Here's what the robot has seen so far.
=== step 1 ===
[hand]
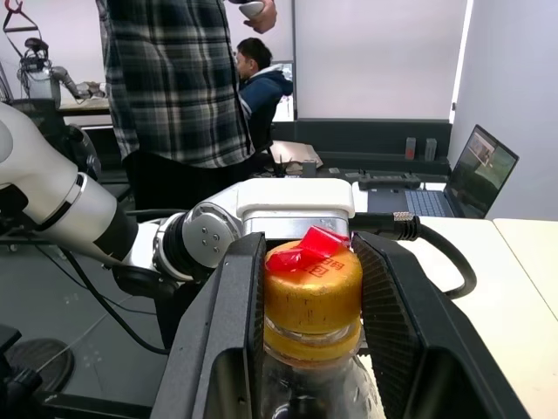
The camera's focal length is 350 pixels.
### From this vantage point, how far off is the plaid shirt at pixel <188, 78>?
75.6 centimeters

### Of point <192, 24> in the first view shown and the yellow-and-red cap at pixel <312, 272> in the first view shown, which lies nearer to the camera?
The yellow-and-red cap at pixel <312, 272> in the first view shown

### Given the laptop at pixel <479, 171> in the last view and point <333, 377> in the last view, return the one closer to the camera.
Point <333, 377> in the last view

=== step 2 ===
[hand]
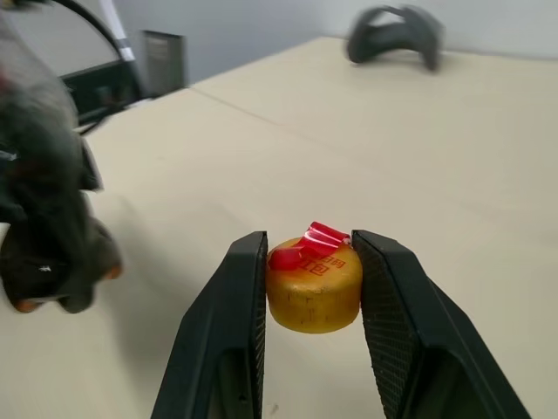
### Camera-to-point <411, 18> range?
53.7 centimeters

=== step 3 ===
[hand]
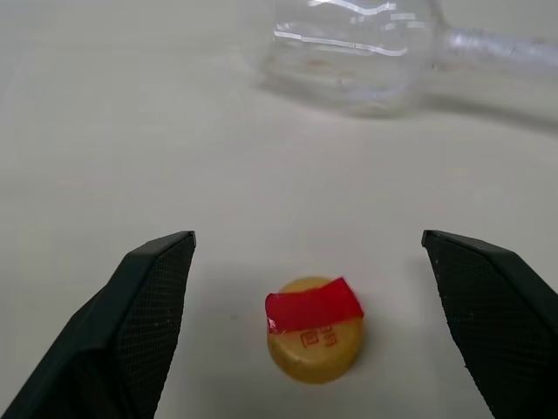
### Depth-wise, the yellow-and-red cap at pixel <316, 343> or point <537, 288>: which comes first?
Point <537, 288>

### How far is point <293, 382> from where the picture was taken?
10.5 centimeters

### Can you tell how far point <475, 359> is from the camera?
7.7 centimeters

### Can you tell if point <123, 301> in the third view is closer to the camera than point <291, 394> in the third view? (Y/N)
Y

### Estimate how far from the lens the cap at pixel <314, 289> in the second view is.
8.0 centimeters

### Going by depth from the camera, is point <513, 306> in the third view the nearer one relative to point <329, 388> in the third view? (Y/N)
Y

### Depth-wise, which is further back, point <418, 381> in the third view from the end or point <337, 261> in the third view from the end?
Point <337, 261> in the third view from the end

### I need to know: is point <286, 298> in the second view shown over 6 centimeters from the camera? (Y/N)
Y

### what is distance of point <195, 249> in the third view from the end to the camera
28.8 centimeters

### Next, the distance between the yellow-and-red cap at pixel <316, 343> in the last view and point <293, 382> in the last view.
1.3 centimeters

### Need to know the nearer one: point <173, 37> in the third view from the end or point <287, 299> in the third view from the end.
Point <287, 299> in the third view from the end

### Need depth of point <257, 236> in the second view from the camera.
9.3 centimeters

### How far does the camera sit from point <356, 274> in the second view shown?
8.6 centimeters

